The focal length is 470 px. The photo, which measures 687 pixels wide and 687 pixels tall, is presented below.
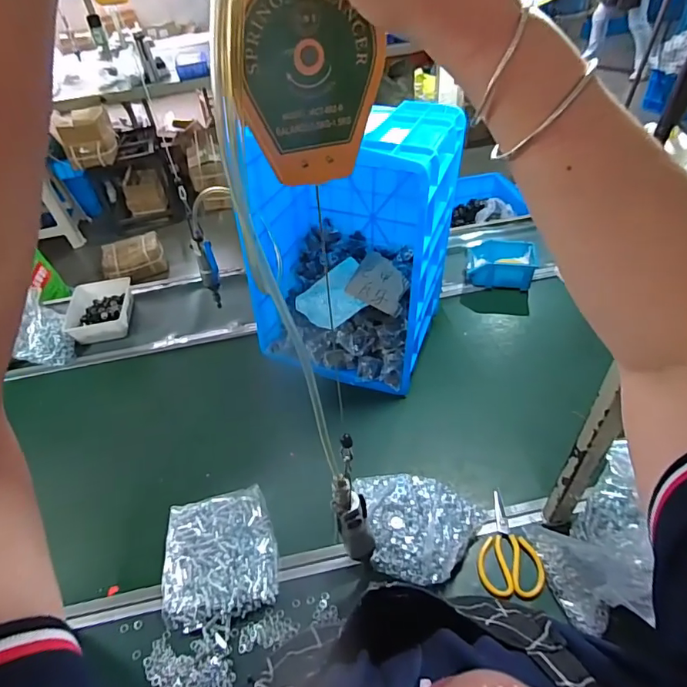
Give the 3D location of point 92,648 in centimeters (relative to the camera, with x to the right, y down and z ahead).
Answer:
(-39.6, 48.1, 74.0)

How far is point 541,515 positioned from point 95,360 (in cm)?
113.4

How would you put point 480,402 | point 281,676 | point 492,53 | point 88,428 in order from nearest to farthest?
point 492,53 < point 281,676 < point 480,402 < point 88,428

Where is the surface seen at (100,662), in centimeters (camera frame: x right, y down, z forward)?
(-37.5, 49.2, 72.4)

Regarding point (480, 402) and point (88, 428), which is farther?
point (88, 428)

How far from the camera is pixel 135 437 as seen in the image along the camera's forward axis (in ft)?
4.020

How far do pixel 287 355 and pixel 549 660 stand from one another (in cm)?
90.9

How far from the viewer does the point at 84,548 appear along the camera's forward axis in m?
1.098

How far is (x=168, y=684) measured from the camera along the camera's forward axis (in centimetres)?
73.1

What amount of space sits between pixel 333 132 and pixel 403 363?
2.530 feet

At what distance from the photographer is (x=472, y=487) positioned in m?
0.930

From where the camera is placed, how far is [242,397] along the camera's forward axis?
49.81 inches

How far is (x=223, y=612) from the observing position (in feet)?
2.566

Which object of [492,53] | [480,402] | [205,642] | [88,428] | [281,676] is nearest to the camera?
[492,53]

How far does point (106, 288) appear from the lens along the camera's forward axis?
1.372 metres

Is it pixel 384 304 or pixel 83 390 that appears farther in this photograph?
pixel 83 390

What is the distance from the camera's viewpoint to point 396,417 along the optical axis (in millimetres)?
1095

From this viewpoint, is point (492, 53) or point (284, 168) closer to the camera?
point (492, 53)

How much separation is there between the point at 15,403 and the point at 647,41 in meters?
1.332

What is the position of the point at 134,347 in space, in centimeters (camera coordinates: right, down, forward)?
(-60.0, 1.2, 134.8)

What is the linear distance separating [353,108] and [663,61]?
1.341 ft

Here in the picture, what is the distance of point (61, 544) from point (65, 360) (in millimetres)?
453

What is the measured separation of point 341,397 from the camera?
3.674 ft
